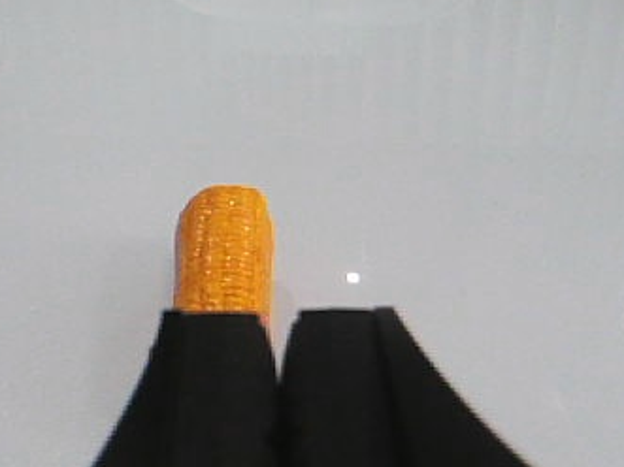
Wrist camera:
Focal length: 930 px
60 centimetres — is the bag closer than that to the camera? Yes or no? not visible
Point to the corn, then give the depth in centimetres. (223,251), 38 centimetres
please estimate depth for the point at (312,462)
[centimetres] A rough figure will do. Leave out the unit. 9
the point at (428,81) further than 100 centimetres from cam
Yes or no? no
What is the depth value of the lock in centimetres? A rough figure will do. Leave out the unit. no lock in view
